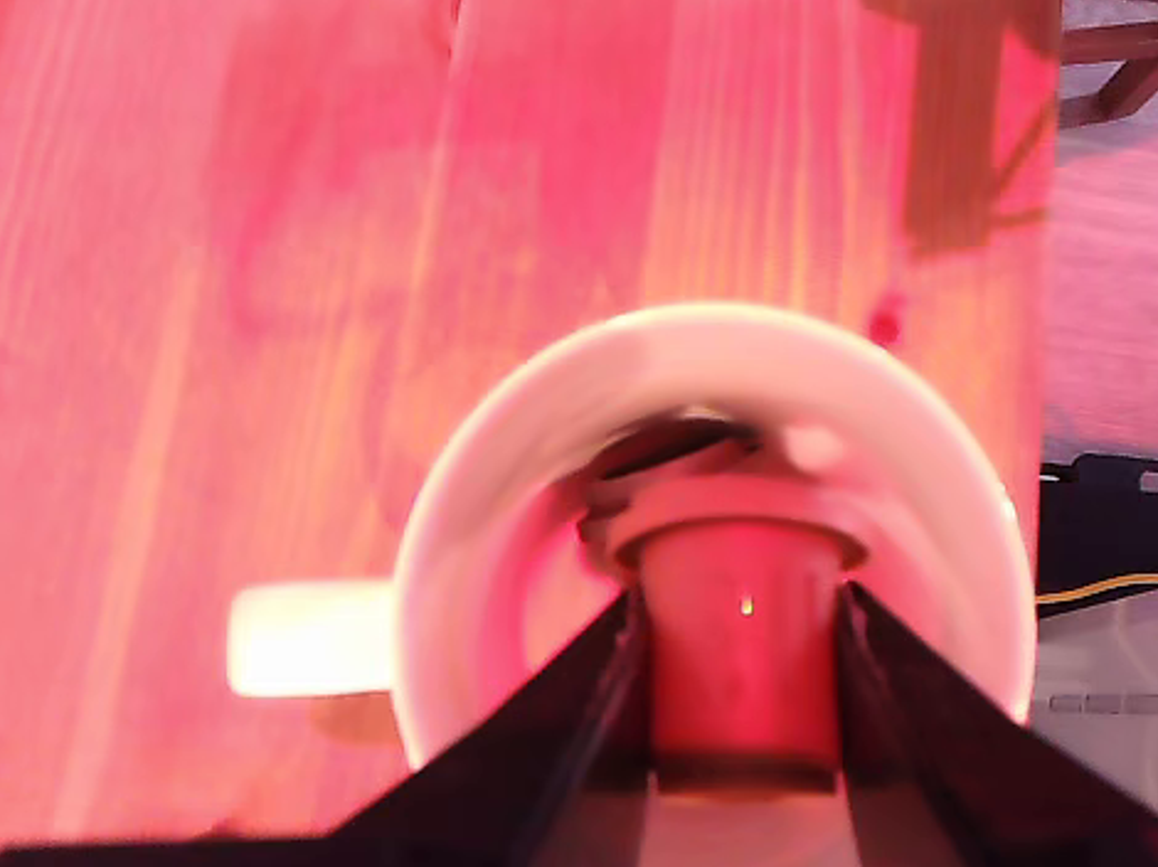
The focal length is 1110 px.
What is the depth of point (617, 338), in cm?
15.0
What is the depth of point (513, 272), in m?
0.230
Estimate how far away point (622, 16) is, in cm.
24.3
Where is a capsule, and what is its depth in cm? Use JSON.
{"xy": [737, 644], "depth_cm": 10.6}
